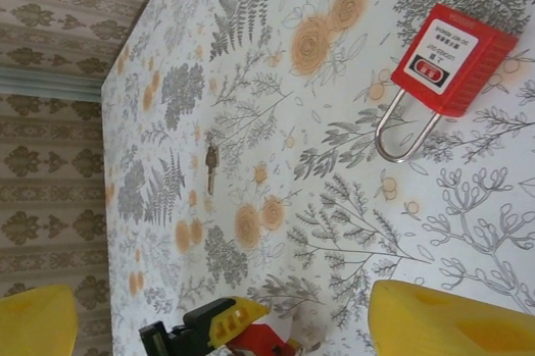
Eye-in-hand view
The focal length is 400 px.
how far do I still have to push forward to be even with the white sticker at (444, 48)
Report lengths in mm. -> 130
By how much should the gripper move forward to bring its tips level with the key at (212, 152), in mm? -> 325
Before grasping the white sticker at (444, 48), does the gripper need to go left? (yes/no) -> no
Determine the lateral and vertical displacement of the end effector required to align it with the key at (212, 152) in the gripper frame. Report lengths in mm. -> left 4, down 116
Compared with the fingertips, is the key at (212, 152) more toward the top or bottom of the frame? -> top
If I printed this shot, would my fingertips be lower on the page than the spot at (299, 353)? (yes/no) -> no
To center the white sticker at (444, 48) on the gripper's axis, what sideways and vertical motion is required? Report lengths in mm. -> right 113, up 34
